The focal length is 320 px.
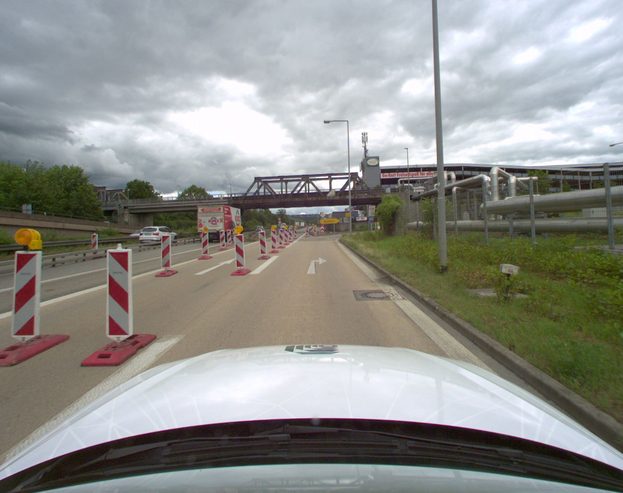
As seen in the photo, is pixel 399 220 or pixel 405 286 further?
pixel 399 220

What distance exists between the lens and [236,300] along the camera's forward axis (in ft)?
22.0

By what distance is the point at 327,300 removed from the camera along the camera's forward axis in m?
6.67

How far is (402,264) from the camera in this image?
10.4 meters

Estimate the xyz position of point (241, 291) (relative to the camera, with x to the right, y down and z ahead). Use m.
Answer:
(-1.62, 1.02, 7.59)

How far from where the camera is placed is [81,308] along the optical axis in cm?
627

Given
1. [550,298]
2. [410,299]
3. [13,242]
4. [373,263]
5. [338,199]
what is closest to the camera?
[550,298]

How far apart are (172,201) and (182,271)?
2413 inches

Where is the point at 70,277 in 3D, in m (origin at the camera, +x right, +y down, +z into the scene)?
(-7.88, 1.00, 10.54)

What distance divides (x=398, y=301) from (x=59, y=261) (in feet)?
47.8

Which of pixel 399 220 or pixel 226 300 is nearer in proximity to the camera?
pixel 226 300

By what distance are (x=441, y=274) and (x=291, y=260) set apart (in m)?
7.08

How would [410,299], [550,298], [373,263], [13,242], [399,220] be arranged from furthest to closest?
[399,220] > [13,242] > [373,263] > [410,299] > [550,298]

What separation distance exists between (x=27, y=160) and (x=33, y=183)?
295 inches

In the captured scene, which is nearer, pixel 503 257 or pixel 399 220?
pixel 503 257

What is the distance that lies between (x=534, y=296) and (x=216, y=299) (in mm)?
5827

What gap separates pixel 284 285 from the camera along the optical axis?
8312mm

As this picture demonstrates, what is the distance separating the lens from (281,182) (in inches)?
2592

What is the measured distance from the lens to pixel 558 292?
5.95 metres

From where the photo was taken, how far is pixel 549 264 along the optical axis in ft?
25.0

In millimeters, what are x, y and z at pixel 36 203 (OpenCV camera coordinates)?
(-38418, -5950, 44173)

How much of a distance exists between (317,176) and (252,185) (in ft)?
45.3

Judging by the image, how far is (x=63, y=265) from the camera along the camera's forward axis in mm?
14108
